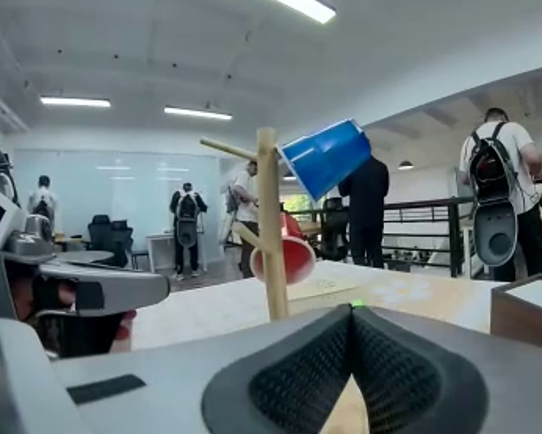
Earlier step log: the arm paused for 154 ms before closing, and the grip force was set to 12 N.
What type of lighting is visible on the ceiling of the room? Bright white linear ceiling lights
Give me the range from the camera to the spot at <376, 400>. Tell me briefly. 0.08m from the camera.
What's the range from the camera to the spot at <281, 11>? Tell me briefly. Somewhere near 2.77m.
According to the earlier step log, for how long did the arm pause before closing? The arm paused for 154 ms before closing.
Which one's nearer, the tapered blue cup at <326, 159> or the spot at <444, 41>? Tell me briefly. The tapered blue cup at <326, 159> is closer.
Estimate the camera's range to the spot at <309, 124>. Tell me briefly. The depth is 4.18m.
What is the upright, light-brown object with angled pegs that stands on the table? It is a wooden stand or rack with pegs for hanging items.
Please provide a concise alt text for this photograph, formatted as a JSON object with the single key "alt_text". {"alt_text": "Two plastic cups hanging on a wooden peg stand on a table, seen from a gripper camera, with several people standing in the room behind."}
